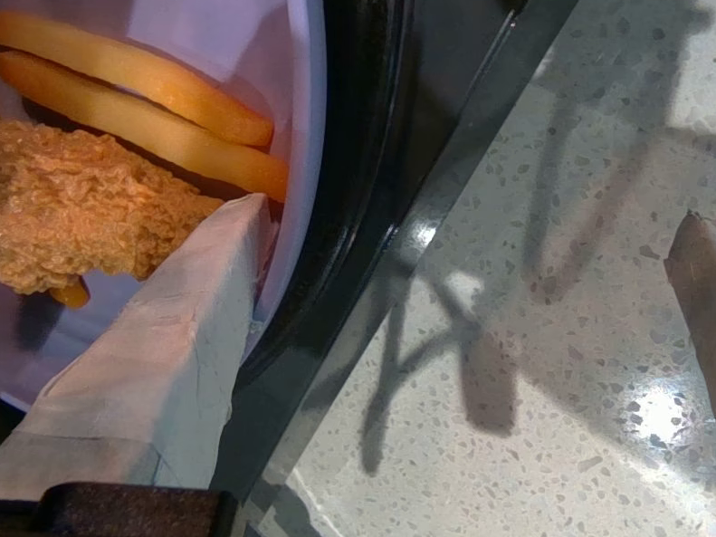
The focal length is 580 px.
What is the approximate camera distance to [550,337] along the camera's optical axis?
0.173m

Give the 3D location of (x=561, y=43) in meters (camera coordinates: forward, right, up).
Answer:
(0.148, 0.054, 0.059)

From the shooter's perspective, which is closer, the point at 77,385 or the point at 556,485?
the point at 77,385

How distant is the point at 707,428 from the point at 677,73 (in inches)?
3.84

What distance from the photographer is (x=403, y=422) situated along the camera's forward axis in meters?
0.211

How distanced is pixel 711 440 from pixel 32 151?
186 mm

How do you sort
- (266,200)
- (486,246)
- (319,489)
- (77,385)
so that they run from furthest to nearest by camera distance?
1. (319,489)
2. (486,246)
3. (266,200)
4. (77,385)

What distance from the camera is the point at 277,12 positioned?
0.127 metres

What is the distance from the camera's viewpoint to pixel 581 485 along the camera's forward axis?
181 millimetres

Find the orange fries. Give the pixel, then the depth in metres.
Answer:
(131,105), 0.133 metres

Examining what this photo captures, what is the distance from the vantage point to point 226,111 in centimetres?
12.8

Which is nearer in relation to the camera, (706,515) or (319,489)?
(706,515)

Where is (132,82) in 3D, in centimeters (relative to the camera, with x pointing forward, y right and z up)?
(13.0, -4.8, 4.0)

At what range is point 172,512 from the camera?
6.4cm

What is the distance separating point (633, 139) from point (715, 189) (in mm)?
24

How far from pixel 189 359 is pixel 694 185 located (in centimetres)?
12.7

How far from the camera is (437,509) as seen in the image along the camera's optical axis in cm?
21.4

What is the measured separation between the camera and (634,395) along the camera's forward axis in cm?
16.3
